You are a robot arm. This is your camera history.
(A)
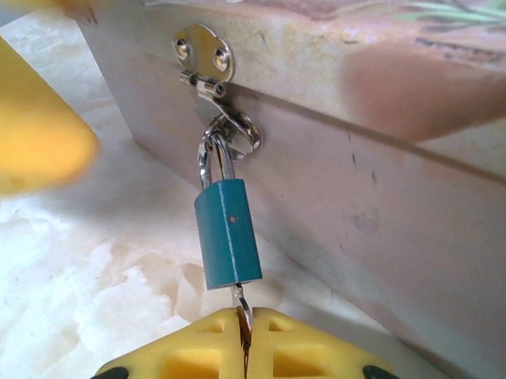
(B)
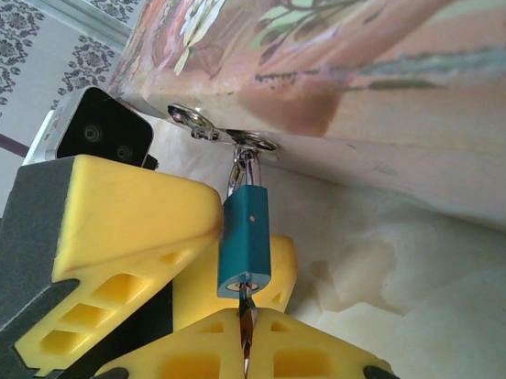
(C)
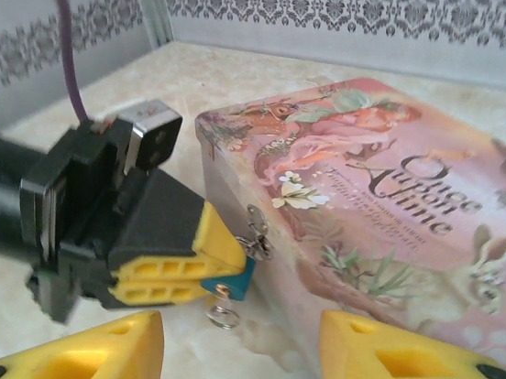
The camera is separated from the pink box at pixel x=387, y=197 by 8.0 inches.
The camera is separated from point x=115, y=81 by 24.4 inches.
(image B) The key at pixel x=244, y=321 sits 3.3 inches from the camera.
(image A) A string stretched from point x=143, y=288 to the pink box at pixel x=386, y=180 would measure 3.9 inches.
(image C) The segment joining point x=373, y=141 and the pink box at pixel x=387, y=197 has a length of 2.2 inches.
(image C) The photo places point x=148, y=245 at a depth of 6.3 inches.
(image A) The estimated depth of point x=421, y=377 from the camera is 3.8 inches.
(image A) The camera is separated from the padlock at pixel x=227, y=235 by 3.4 inches.
